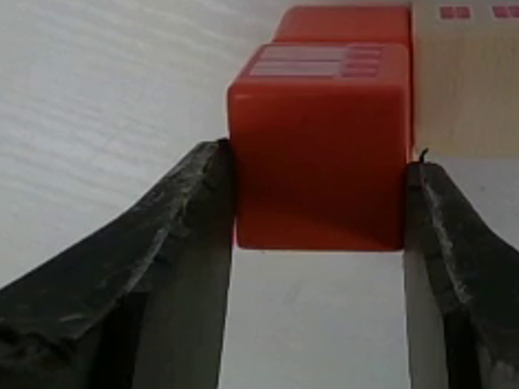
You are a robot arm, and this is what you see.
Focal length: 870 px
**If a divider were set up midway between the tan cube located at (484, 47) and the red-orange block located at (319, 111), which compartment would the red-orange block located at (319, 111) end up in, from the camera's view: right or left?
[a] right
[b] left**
[b]

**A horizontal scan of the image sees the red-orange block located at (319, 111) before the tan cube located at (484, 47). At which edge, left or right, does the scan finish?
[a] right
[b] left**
[a]

